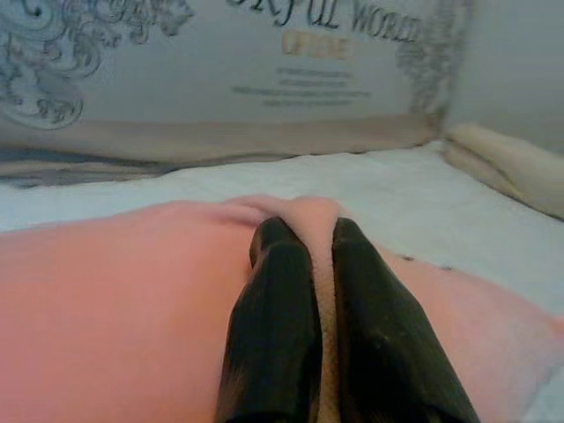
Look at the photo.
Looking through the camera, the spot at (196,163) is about 61.3cm away.
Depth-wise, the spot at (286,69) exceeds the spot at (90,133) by 17.5cm.
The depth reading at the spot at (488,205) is 79.9cm.
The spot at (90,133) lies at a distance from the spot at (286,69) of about 36.3cm.
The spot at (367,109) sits 88.8cm from the camera.
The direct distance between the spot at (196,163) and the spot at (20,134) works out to 24.4cm.
